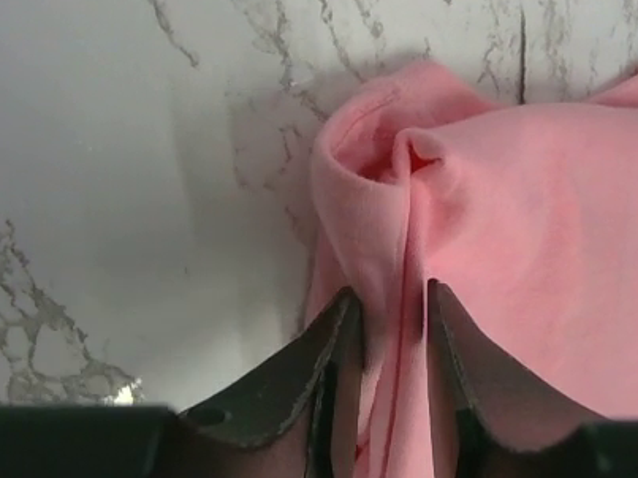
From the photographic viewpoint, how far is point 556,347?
217 millimetres

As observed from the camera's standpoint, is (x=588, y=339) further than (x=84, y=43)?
Yes

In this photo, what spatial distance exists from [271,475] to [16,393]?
0.314 ft

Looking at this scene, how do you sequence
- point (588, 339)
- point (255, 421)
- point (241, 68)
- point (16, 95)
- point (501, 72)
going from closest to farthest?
point (255, 421)
point (16, 95)
point (241, 68)
point (501, 72)
point (588, 339)

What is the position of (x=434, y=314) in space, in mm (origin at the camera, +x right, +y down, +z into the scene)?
(22, 15, 119)

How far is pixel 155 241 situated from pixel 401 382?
69 mm

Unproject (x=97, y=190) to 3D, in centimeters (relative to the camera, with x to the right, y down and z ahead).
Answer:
(-4.1, -0.9, 12.3)

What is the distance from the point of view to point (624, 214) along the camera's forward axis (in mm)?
220

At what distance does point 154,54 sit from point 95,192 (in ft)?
0.093

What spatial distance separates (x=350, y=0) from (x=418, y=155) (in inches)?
1.60

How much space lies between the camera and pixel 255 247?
148 mm

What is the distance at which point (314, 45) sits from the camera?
0.467 feet

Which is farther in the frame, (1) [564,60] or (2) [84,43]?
(1) [564,60]

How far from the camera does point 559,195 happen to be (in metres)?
0.193

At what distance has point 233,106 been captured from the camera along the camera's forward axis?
13.5 centimetres

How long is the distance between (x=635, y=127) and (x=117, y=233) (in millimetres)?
179

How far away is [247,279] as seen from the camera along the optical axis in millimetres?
149

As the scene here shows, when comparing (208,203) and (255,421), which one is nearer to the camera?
(255,421)

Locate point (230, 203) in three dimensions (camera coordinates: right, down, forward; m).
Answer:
(-0.019, -0.008, 0.141)

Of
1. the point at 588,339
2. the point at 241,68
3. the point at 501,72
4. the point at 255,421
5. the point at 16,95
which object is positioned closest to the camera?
the point at 255,421

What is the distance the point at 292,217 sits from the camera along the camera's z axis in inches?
5.98

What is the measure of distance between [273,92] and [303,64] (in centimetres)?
1.0

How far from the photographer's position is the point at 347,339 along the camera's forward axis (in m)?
0.104
